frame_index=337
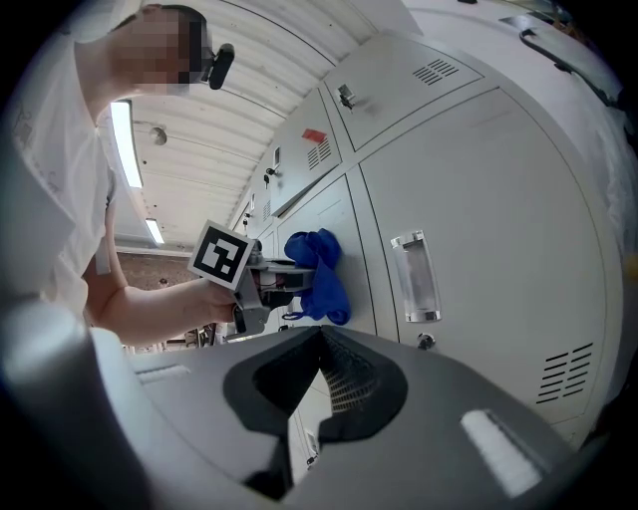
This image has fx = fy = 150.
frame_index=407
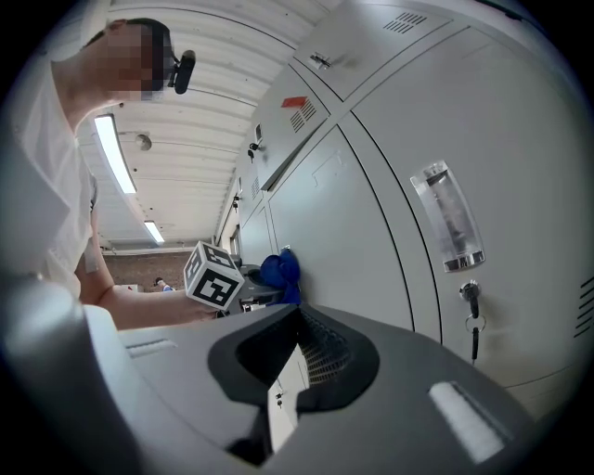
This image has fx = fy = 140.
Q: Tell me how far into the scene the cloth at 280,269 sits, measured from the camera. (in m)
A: 0.263
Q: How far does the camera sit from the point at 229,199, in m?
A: 2.597
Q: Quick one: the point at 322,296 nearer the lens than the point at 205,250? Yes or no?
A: no
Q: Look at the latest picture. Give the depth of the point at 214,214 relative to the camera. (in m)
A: 3.250
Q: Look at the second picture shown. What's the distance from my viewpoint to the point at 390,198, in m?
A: 0.144
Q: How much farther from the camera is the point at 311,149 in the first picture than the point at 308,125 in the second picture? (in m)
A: 0.091
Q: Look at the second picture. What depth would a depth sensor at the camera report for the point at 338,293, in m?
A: 0.208
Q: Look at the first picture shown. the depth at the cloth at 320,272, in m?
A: 0.212
